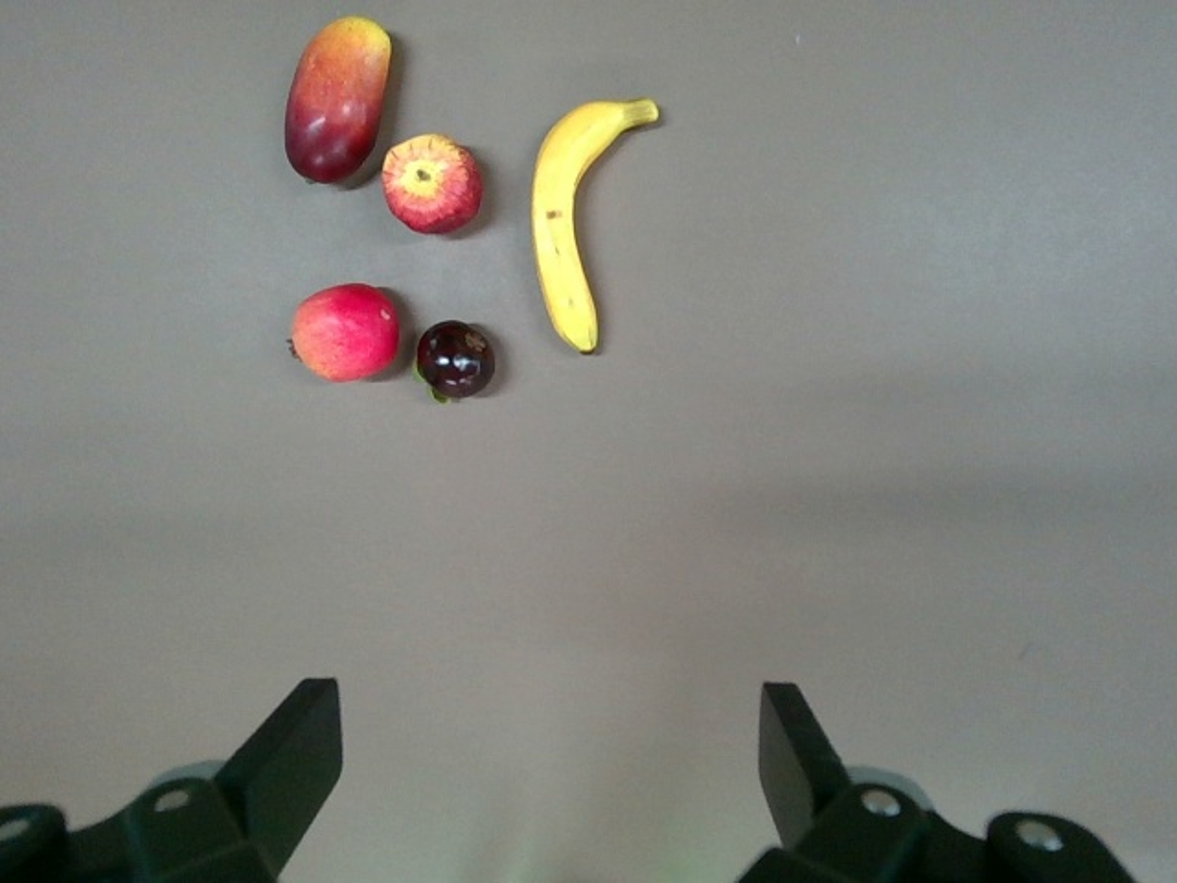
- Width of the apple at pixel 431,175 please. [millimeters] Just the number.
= 69
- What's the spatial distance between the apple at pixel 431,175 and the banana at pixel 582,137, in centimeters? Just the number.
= 11.3
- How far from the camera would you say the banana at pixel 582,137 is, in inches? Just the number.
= 20.4
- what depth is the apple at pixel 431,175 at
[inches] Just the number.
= 19.7
